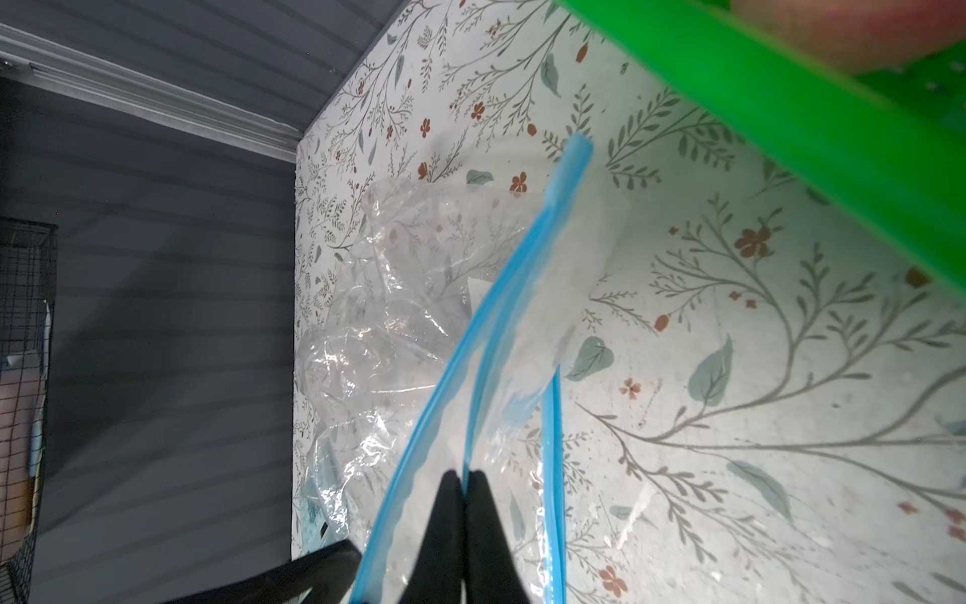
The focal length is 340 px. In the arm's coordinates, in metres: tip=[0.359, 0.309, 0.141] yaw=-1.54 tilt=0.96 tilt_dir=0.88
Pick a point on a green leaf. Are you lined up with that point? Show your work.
Green leaf: pixel (749, 472)
Where the gripper would land, going straight down: (644, 419)
Gap right in the image ~ 0.044 m
Gap up in the image ~ -0.014 m
Image right, in the arm's axes = (cos(yaw), sin(yaw)) = (cos(-1.54), sin(-1.54)) = (0.031, -1.000)
Image up, in the arm's axes = (-sin(yaw), cos(yaw)) = (1.000, 0.031)
Move = gap right * image right + gap up * image up = 0.044 * (0.031, -1.000) + (-0.014) * (1.000, 0.031) = (-0.013, -0.044) m
Goal = tip + move = (0.359, 0.309) + (-0.013, -0.044) = (0.346, 0.265) m
Distance to move = sqrt((-0.013)**2 + (-0.044)**2) = 0.046 m
Lined up (within 0.02 m)? 0.046 >= 0.02, so no
